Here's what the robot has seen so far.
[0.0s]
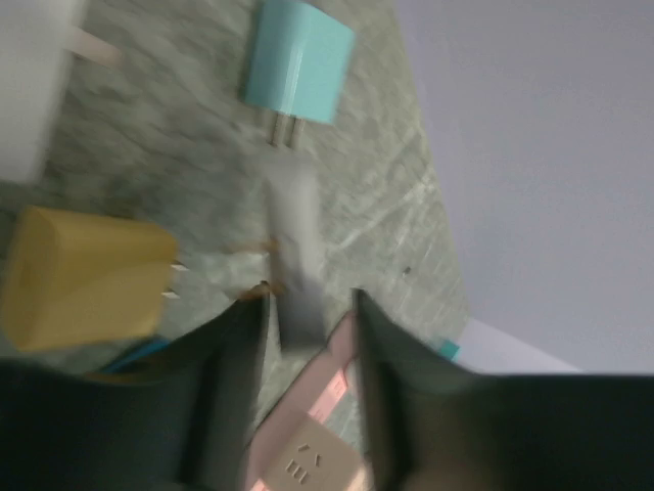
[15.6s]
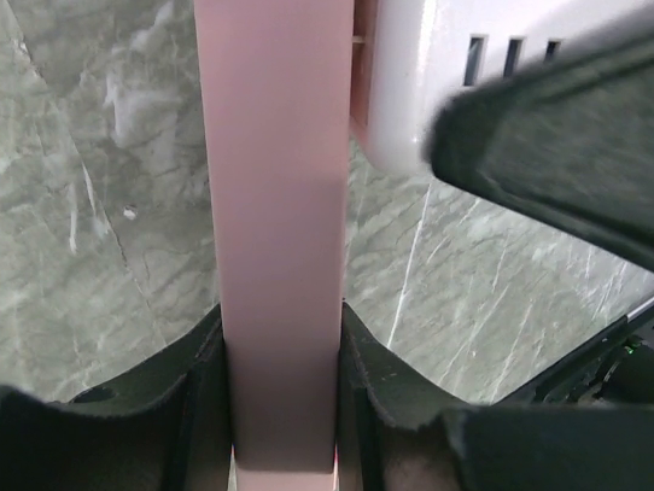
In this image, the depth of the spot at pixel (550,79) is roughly 7.0cm.
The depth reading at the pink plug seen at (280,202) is 9.0cm.
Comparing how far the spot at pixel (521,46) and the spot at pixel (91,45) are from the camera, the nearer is the spot at pixel (521,46).
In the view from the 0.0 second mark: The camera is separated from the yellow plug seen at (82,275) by 12.2cm.
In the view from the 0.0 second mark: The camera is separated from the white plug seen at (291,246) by 12.9cm.
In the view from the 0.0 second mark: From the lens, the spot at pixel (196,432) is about 7.0cm away.
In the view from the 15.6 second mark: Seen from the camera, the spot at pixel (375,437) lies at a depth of 6.5cm.
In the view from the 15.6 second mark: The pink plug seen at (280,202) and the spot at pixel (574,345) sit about 39.1cm from each other.
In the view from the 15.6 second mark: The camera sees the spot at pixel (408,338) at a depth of 27.7cm.
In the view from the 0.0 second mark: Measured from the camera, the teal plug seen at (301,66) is 16.2cm away.
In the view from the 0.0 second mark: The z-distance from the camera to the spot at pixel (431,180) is 40.1cm.
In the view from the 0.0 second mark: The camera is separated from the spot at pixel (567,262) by 42.7cm.
